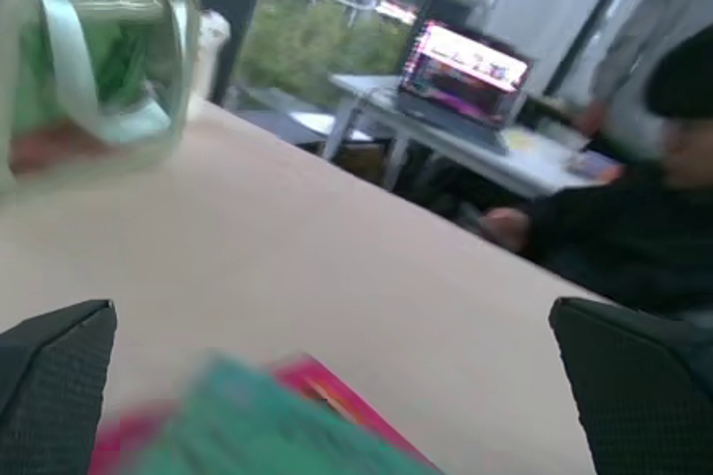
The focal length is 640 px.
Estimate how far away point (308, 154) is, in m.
0.776
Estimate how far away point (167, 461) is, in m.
0.215
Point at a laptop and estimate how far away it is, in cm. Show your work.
Pixel: (464, 78)
Edge pixels: (406, 60), (519, 106)
Size in pixels = √((519 - 406)² + (106 - 60)²) = 122 px
Physical size ≈ 27.6 cm
Distance from the camera = focal length × physical size / size in pixels = 640 × 27.6 / 122 = 144.8 cm
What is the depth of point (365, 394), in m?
0.378
